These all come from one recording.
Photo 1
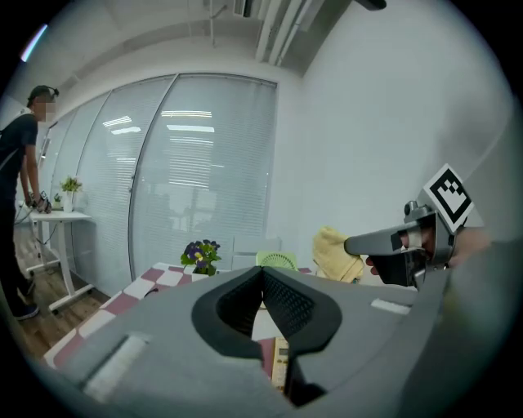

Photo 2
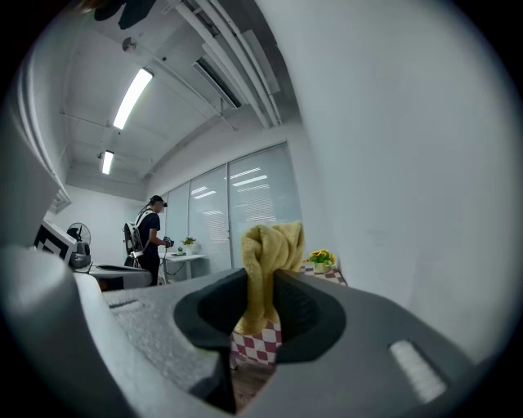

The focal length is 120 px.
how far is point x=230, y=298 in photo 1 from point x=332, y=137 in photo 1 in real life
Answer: 34.5 in
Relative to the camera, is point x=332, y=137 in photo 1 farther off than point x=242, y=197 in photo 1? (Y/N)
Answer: N
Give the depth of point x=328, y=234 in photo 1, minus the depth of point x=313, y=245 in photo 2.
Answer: -44.4 in
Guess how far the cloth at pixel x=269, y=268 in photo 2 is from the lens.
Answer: 4.0 in
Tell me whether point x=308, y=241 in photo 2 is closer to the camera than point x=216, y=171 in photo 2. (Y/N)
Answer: Y
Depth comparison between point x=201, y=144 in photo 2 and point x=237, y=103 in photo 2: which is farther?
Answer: point x=201, y=144 in photo 2
